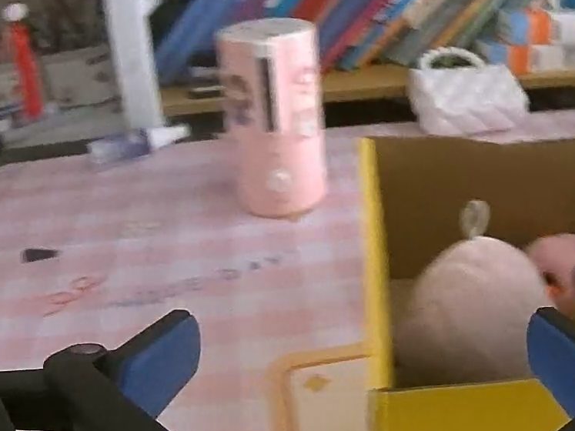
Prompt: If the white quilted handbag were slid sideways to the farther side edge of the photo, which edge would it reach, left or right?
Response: left

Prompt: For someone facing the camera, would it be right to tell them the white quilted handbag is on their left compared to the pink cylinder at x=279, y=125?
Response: yes

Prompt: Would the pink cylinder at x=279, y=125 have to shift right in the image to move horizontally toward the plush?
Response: yes

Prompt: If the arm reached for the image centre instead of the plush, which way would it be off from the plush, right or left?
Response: left

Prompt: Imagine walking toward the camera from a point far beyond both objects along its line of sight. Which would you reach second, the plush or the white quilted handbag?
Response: the plush

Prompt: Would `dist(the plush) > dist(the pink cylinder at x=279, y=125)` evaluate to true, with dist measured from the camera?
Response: no

